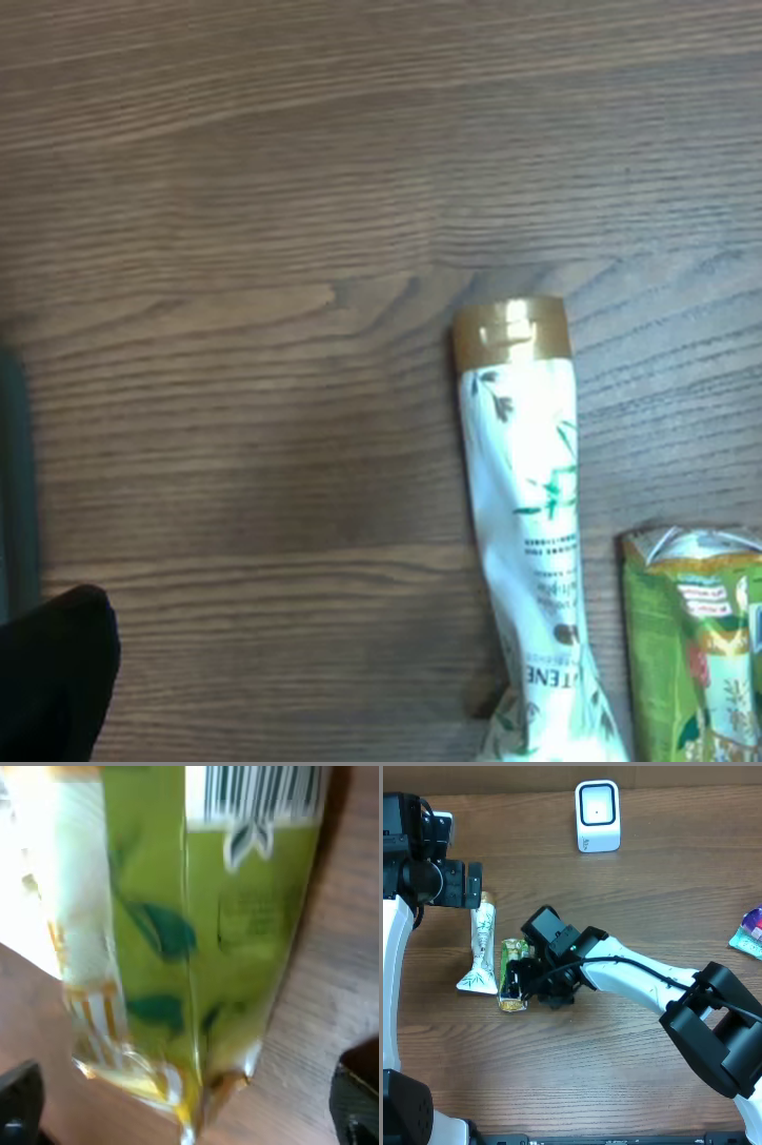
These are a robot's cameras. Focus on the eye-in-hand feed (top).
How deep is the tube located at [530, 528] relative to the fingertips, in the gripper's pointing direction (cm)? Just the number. 13.9
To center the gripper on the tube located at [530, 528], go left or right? right
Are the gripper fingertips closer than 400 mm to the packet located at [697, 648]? Yes.
